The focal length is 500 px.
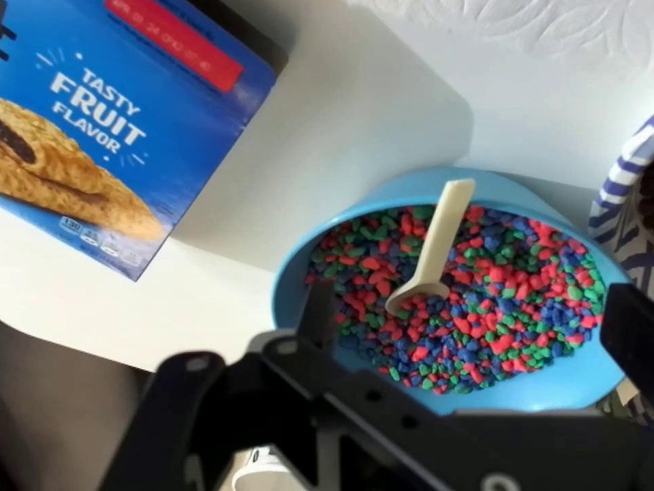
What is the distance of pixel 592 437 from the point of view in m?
0.086

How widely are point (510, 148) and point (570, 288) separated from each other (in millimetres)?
74

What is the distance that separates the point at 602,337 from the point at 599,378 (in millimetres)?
107

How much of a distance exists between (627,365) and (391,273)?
13.7 centimetres

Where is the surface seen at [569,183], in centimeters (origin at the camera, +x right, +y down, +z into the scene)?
(12.0, -3.1, 23.8)

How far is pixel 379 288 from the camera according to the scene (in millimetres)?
273

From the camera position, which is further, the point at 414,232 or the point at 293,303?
the point at 293,303

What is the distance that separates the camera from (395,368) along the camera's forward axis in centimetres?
30.0

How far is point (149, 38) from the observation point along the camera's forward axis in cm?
19.5

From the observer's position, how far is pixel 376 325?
291mm

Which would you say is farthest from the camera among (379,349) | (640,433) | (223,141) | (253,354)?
(379,349)

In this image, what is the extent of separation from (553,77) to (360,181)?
0.350ft

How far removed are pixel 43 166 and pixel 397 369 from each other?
0.216m

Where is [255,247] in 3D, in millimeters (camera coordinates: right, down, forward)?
(-45, 1, 322)

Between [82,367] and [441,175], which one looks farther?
[82,367]

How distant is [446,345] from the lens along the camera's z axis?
0.936ft

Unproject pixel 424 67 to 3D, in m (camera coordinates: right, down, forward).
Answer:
(0.043, -0.078, 0.217)

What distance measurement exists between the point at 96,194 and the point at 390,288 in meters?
0.156

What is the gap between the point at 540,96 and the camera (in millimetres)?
213

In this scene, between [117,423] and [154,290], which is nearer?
[154,290]

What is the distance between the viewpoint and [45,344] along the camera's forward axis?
1.040 m

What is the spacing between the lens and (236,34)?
20.0 cm

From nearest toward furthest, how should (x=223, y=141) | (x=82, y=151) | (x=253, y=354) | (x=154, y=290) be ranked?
(x=253, y=354), (x=223, y=141), (x=82, y=151), (x=154, y=290)
